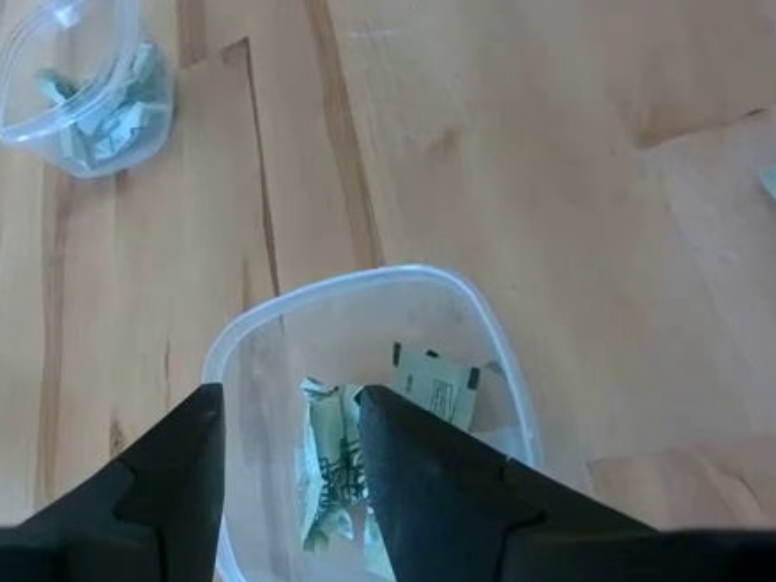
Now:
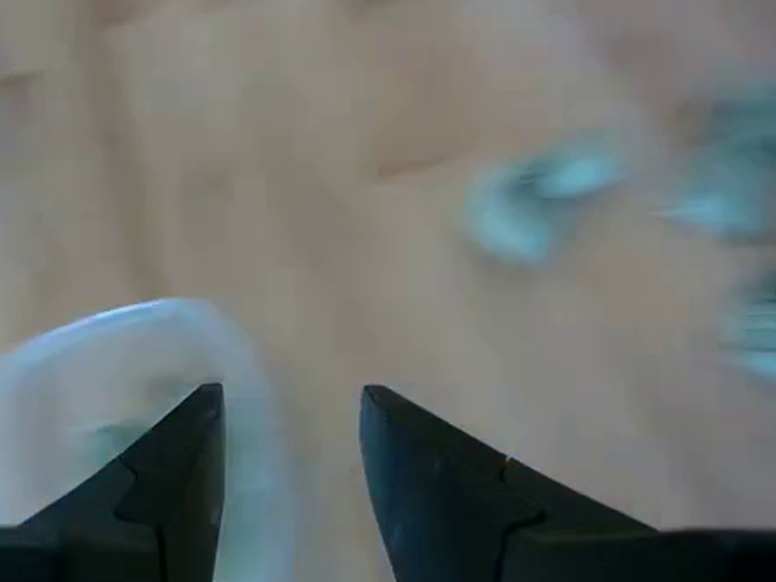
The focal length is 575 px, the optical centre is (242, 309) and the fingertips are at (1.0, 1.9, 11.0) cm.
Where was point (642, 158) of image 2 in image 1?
out of view
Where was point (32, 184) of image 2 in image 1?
[250, 149]
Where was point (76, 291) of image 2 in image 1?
[300, 251]
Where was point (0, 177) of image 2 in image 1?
[217, 142]
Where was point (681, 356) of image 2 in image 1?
out of view
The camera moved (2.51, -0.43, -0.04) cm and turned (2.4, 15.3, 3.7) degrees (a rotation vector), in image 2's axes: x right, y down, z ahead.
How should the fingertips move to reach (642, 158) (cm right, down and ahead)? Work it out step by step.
In image 1: out of view, so can't triangulate
Depth ≈ 18.8 cm
Right of the camera ≈ 13.3 cm
Down from the camera ≈ -5.0 cm
Offset = (right, down, depth) - fingertips = (13.3, -5.0, 18.8) - (1.0, 1.9, 11.0) = (12.3, -6.9, 7.8) cm
Between the fingers? no
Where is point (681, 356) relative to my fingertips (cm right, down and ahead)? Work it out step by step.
In image 1: out of view, so can't triangulate
Depth ≈ 16.4 cm
Right of the camera ≈ 12.7 cm
Down from the camera ≈ 1.4 cm
Offset = (right, down, depth) - fingertips = (12.7, 1.4, 16.4) - (1.0, 1.9, 11.0) = (11.7, -0.5, 5.4) cm
Between the fingers? no
